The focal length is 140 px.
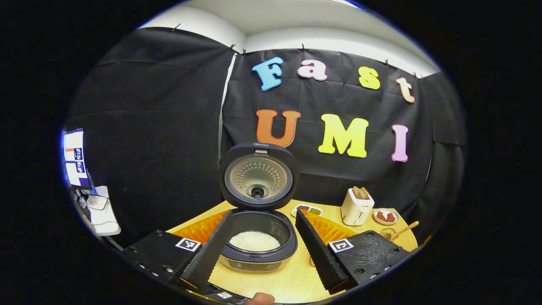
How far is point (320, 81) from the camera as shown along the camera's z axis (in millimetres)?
758

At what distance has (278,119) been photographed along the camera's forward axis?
2.870 ft

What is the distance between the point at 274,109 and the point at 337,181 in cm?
68.4

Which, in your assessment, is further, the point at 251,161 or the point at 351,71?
the point at 351,71

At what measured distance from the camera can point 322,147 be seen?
0.80m

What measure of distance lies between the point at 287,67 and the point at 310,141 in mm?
661

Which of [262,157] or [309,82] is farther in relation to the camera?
[309,82]

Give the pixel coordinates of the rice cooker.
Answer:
(258, 237)

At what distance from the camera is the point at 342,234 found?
0.08 meters

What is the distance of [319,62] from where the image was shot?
739 millimetres

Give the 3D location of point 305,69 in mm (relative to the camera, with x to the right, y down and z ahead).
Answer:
(254, -698, 781)

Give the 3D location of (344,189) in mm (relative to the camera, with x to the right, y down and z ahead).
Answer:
(491, 273, 776)

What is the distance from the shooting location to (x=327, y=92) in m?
0.76

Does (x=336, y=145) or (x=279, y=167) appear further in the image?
(x=336, y=145)

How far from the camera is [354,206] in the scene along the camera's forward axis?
470mm

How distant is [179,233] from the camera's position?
0.247ft

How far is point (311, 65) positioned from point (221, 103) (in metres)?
0.76

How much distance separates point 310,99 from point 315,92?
73 millimetres
